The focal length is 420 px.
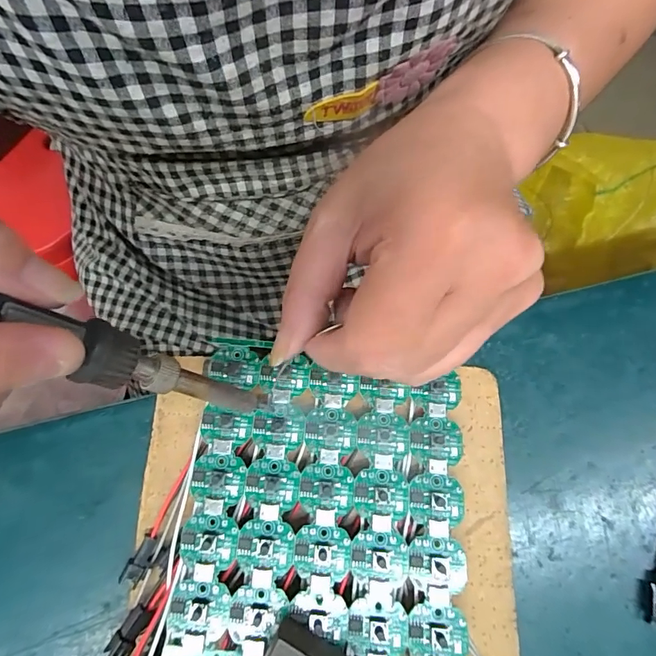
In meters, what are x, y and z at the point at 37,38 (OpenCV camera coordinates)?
(-0.100, -0.099, 0.137)

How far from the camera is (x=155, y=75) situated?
15.5 centimetres

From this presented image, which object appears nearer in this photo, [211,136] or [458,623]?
[458,623]

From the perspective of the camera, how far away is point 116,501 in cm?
18.6

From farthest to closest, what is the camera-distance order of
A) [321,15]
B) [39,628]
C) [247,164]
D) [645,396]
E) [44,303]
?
[247,164] > [645,396] > [39,628] > [321,15] > [44,303]

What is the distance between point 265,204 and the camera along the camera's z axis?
0.25 m

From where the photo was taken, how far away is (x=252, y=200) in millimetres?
252

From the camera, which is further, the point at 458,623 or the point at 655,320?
the point at 655,320

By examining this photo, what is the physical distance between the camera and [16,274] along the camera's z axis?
0.11 meters

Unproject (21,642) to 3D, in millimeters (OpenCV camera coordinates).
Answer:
(-125, 127, 172)

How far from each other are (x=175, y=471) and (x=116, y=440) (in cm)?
3.2

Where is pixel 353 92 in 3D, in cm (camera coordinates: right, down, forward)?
(1.1, -10.5, 18.5)

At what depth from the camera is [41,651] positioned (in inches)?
6.73

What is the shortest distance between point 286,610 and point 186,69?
0.20m

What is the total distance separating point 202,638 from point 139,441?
0.08 meters

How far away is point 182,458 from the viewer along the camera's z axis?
0.611 ft

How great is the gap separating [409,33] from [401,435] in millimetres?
162

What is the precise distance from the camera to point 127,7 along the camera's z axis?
124 mm

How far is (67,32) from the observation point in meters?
0.14

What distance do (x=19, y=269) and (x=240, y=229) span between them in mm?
160

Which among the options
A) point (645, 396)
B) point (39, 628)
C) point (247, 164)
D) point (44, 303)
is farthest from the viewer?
point (247, 164)

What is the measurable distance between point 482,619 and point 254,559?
92 mm

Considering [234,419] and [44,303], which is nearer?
[44,303]
